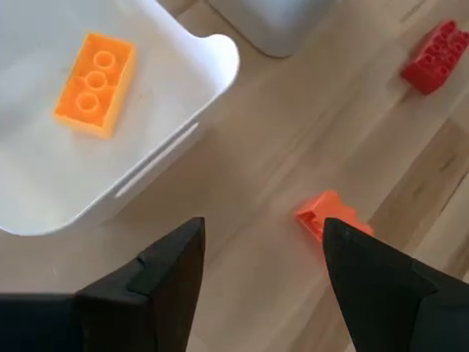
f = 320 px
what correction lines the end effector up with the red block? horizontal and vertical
Approximately 158 mm right and 63 mm up.

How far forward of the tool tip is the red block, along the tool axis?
Still 196 mm.

